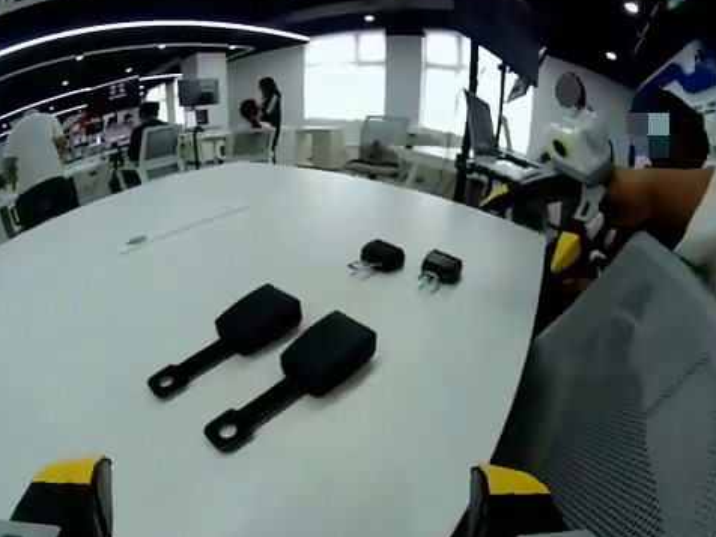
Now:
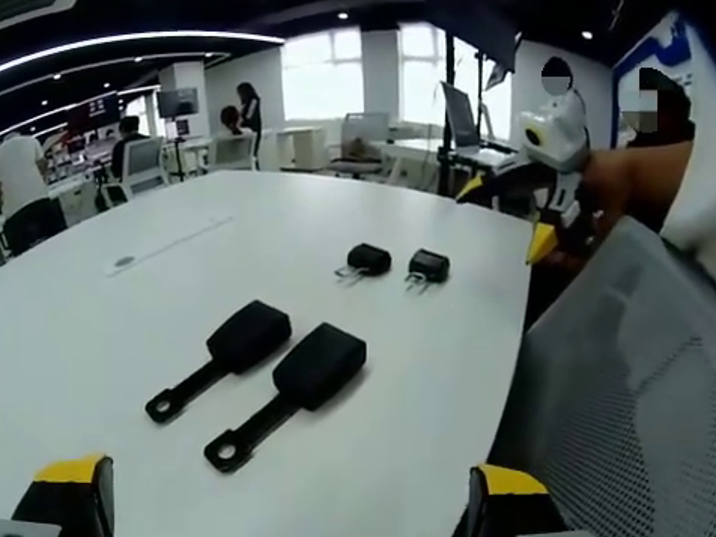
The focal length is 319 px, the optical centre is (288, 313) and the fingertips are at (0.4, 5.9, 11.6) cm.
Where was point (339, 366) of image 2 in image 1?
[348, 355]
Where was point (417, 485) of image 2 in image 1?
[420, 480]
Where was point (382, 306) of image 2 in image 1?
[394, 301]
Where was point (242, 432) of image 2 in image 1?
[245, 413]
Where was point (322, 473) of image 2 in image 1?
[325, 460]
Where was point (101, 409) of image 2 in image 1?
[103, 386]
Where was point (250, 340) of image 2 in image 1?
[259, 323]
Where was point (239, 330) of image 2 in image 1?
[249, 312]
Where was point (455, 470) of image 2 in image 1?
[458, 468]
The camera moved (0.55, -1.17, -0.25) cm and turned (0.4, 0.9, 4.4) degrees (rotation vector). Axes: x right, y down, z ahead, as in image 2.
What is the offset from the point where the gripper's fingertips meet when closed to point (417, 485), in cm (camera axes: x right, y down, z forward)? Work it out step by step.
Match in image 1: (420, 480)
Lens distortion: too large to triangulate
Estimated depth ≈ 18.0 cm
Right of the camera ≈ 8.7 cm
Down from the camera ≈ 11.5 cm
Offset = (right, down, depth) - fingertips = (8.7, 11.5, 18.0) - (0.4, 5.9, 11.6) = (8.3, 5.6, 6.4) cm
Between the fingers? no
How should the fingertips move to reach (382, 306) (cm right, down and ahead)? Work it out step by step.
Match in image 1: (394, 301)
Lens distortion: small
With the camera's turn undone = (394, 301) rotated by (-0.4, -0.9, -4.4) degrees = (387, 295)
Parallax in y = 295 - 306 = -11 px
Pixels from centre = 295 - 313 = -18 px
Depth = (focal length · move down - pixels from centre · move ahead) / parallax = (319 · (-1.17) - (-18) · (-0.25)) / (-11) = (-373.23 - 4.5) / (-11) = -377.73 / (-11) = 34.3 cm
Right of the camera ≈ 10.5 cm
Down from the camera ≈ -0.8 cm
Offset = (right, down, depth) - fingertips = (10.5, -0.8, 34.3) - (0.4, 5.9, 11.6) = (10.1, -6.7, 22.7) cm
Between the fingers? no
